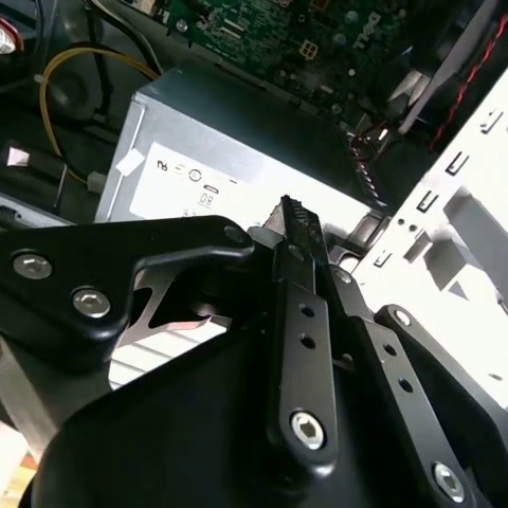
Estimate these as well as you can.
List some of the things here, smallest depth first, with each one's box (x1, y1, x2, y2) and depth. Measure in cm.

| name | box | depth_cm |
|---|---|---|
| silver power supply unit | [96, 60, 385, 238] | 20.5 |
| yellow cable | [39, 47, 159, 185] | 28.6 |
| green circuit board | [127, 0, 407, 122] | 31.2 |

